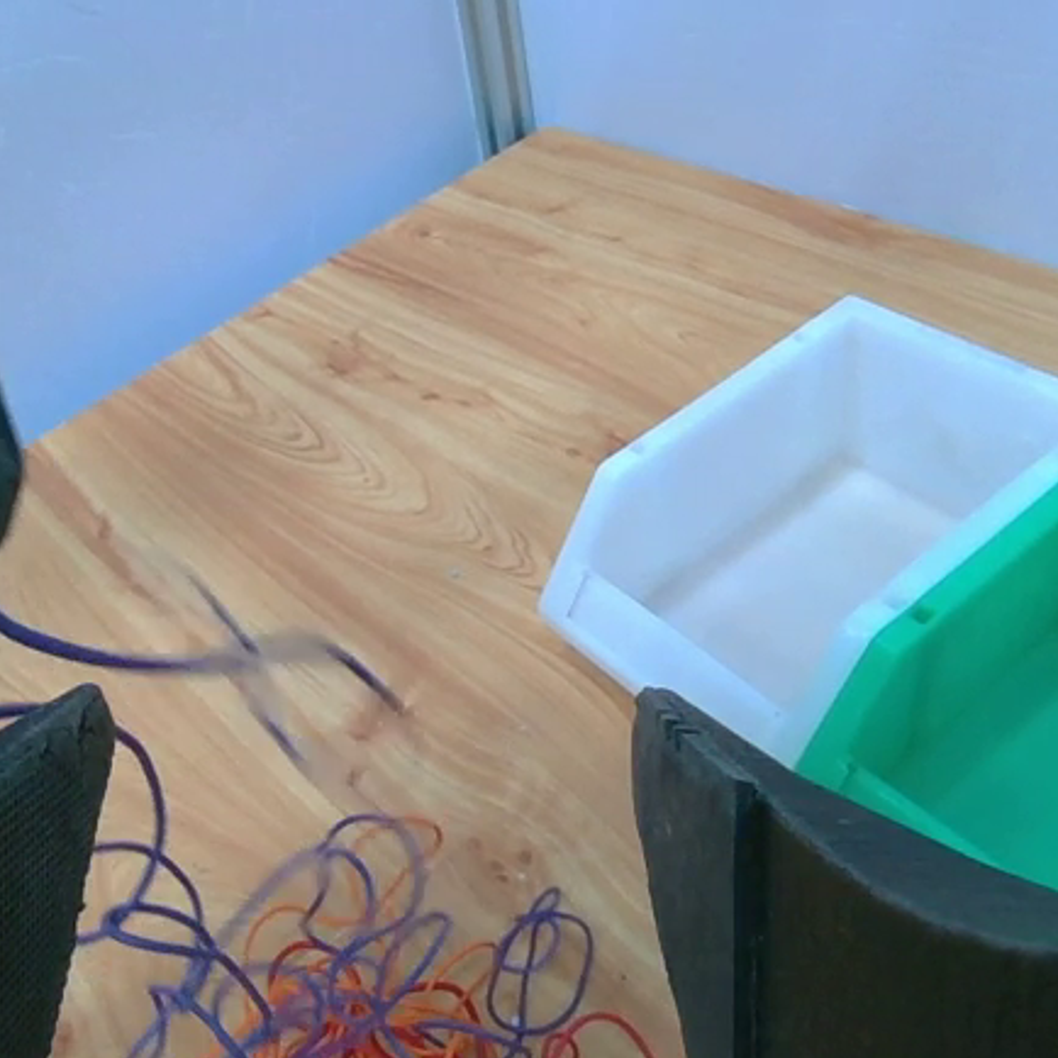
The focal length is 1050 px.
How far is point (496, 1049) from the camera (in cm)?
33.6
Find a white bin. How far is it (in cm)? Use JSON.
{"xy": [800, 500], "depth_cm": 46.3}
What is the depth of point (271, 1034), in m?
0.355
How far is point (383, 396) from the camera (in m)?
0.590
